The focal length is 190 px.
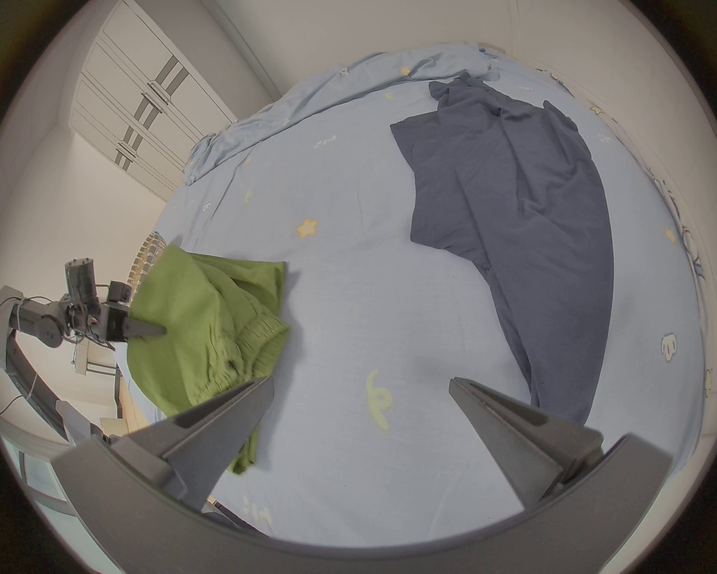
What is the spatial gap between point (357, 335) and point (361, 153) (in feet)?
0.967

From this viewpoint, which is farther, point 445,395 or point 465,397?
point 445,395

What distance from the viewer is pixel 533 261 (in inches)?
5.25

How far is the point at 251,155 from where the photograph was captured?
48.4cm

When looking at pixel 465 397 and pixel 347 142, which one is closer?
pixel 465 397

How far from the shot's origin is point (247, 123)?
540mm

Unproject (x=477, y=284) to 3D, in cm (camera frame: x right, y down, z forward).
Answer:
(11.0, -0.3, 16.0)

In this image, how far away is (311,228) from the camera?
258mm

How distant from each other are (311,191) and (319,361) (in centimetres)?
25.8

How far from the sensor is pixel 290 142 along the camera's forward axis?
0.410 m

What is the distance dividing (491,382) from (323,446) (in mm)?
162

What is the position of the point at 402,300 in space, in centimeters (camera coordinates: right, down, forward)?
(4.3, 1.2, 18.1)

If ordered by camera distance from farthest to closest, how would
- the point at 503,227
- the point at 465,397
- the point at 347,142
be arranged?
1. the point at 347,142
2. the point at 503,227
3. the point at 465,397

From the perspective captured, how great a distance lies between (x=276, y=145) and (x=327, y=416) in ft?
2.044

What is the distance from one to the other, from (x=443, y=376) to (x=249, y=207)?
42.5 centimetres

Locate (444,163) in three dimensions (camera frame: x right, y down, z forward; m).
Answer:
(0.115, -0.165, 0.216)

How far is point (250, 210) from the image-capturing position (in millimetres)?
340

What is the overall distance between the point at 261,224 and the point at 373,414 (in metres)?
0.325

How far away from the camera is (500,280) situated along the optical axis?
14.0cm

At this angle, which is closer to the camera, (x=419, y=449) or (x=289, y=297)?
(x=419, y=449)

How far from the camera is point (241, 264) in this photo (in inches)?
9.30

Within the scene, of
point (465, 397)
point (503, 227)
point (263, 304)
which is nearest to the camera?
point (465, 397)

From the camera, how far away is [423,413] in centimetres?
13.8
